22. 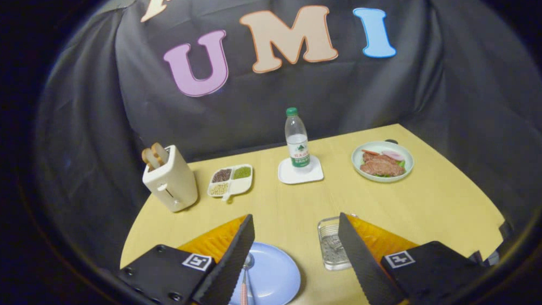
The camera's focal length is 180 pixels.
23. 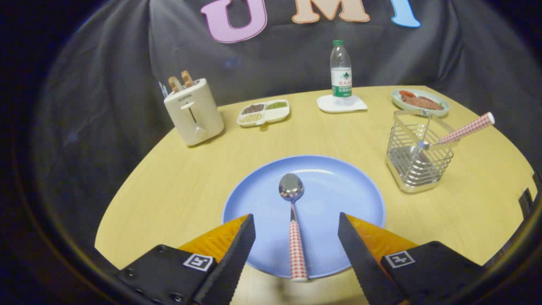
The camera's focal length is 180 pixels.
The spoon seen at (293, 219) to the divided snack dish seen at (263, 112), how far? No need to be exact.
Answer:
391 mm
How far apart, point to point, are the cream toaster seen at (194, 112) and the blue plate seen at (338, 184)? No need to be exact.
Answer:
381 mm
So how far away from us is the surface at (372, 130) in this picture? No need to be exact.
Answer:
352 mm
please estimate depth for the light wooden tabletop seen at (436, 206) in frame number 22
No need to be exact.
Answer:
274 mm
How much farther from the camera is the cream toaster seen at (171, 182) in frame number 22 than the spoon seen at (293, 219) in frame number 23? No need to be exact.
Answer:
256 mm
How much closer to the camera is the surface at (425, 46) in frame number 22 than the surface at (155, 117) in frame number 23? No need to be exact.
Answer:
397 mm
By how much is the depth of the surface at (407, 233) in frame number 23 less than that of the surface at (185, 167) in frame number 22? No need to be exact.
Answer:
445 mm
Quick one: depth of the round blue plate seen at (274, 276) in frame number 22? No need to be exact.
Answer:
265 mm
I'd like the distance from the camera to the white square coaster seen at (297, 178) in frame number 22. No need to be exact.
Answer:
527 mm
